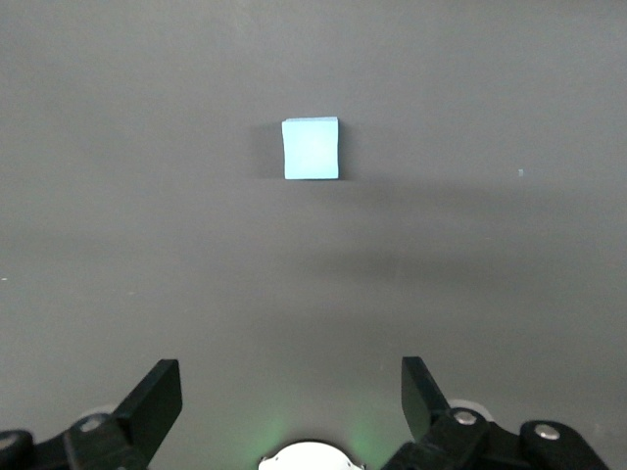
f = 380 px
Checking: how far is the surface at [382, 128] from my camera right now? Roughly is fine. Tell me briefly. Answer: 44 cm or so.
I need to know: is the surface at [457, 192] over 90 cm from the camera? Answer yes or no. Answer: No
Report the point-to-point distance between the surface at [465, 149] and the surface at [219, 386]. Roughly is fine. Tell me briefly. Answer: Around 50 cm.
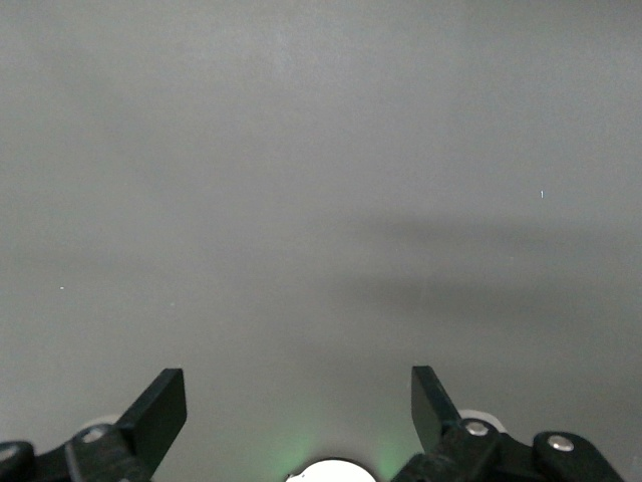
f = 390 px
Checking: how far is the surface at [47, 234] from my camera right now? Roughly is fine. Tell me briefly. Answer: 59 cm or so.
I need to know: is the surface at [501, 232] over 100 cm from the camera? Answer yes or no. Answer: No
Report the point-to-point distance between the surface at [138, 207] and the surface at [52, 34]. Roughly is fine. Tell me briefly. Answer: Around 24 cm.
